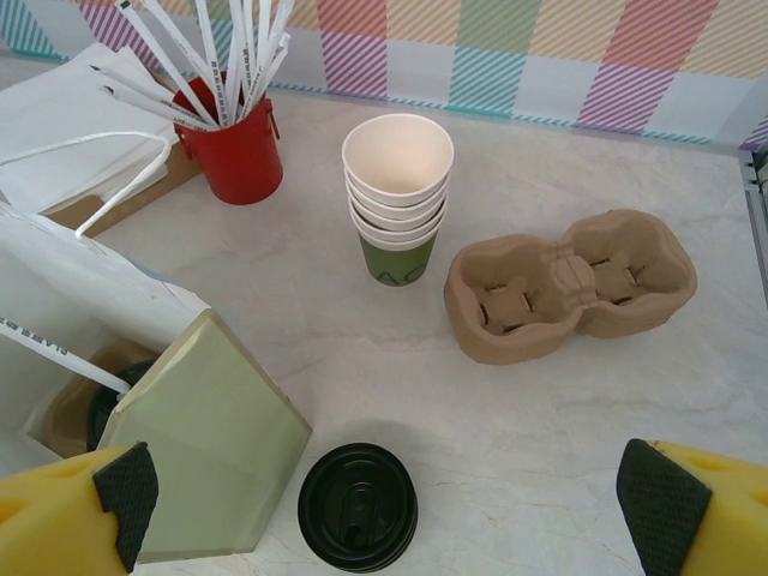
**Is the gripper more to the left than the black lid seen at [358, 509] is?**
no

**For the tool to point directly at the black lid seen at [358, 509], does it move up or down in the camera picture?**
down

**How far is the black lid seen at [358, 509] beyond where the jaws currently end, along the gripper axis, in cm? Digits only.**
18.5

